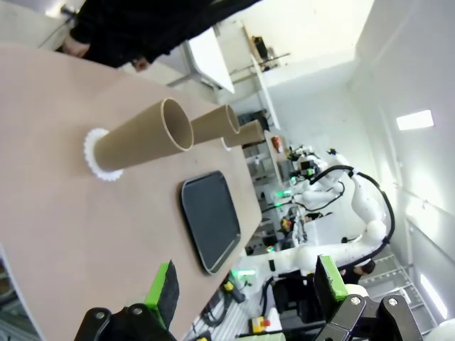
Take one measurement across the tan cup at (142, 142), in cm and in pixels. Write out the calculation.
Physical size: about 7.2 cm
Opposite edges: (135, 116), (148, 161)
Size in the image = sqrt((148 - 135)^2 + (161 - 116)^2) = 47 px
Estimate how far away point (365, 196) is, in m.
1.101
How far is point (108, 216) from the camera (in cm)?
39.9
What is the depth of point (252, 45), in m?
4.139
